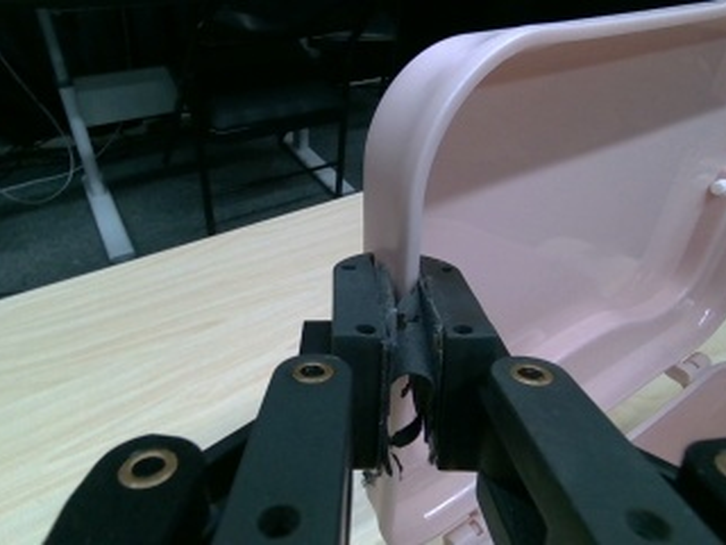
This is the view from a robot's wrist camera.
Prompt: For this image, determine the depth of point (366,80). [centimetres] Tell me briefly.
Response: Along the camera's viewing axis, point (366,80) is 250.4 centimetres out.

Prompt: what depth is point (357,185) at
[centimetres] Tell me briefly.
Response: Along the camera's viewing axis, point (357,185) is 178.0 centimetres out.

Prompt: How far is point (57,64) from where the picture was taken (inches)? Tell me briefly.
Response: From where the picture was taken, point (57,64) is about 51.1 inches away.

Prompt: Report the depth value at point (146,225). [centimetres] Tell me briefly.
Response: Point (146,225) has a depth from the camera of 152.0 centimetres.

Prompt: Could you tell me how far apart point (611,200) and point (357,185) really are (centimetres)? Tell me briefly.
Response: A string stretched from point (611,200) to point (357,185) would measure 160.5 centimetres.

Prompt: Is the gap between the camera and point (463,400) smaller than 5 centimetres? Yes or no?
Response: no

